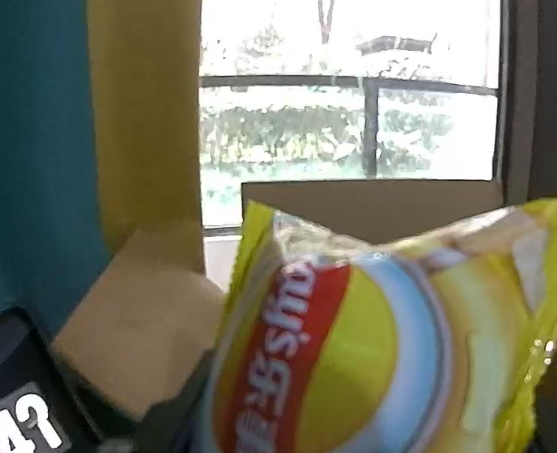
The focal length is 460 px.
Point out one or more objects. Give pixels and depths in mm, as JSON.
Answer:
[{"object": "open cardboard box", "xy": [144, 300], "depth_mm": 300}]

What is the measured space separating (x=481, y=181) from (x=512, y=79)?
0.124 m

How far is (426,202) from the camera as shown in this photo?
43.1 cm

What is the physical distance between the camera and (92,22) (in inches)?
10.47

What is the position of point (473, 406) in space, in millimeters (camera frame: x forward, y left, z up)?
(68, -32, -31)

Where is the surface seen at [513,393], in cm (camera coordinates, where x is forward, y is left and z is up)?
(7.3, -4.3, -3.1)

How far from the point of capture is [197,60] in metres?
0.330

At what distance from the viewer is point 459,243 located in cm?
8.8

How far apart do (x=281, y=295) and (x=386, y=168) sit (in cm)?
195.4

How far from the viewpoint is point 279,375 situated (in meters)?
0.076

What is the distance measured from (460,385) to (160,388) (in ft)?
0.658

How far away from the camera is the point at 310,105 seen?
181.5cm

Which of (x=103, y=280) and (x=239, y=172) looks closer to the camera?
(x=103, y=280)

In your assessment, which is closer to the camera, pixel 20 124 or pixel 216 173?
pixel 20 124

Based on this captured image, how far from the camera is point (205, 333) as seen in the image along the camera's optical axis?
32.7cm

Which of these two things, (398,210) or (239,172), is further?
(239,172)

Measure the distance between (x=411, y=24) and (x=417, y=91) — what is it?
31.2cm

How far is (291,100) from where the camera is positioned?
179.6cm
